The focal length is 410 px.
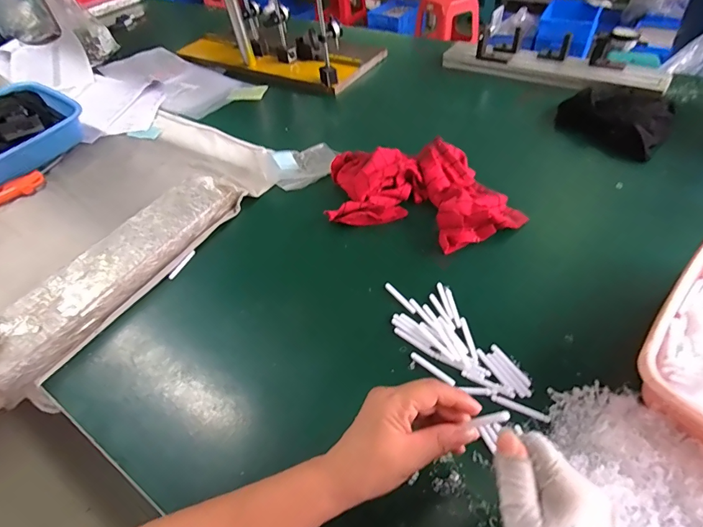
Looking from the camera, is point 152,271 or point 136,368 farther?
point 152,271

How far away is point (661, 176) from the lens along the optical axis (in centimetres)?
68.5

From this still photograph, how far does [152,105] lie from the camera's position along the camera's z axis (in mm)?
1013

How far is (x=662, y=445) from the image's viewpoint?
372 millimetres

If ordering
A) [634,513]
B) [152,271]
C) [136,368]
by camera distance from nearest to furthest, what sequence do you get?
1. [634,513]
2. [136,368]
3. [152,271]

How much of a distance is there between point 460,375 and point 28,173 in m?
0.883

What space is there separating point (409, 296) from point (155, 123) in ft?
2.527

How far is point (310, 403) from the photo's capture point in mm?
460

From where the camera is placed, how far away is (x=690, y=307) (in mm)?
453

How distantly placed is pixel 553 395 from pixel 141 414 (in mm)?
454

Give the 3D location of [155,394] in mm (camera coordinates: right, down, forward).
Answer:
(-230, 154, 480)

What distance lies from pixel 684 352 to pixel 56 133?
1.086 metres

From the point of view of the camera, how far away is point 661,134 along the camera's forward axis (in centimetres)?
71.7

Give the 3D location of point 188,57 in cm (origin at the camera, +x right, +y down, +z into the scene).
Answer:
(-45.5, -57.3, 113.8)

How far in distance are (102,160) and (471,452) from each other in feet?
2.847

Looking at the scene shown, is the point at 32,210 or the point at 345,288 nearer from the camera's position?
the point at 345,288

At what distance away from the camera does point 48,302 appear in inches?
21.11

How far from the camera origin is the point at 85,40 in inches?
47.41

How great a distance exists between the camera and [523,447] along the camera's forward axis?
29.1cm

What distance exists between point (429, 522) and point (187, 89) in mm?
1093

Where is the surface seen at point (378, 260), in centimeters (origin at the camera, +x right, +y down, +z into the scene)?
(4.0, -0.5, 60.4)

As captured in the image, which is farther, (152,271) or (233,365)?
(152,271)

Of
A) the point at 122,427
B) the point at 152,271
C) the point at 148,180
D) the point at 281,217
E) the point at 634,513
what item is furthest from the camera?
the point at 148,180
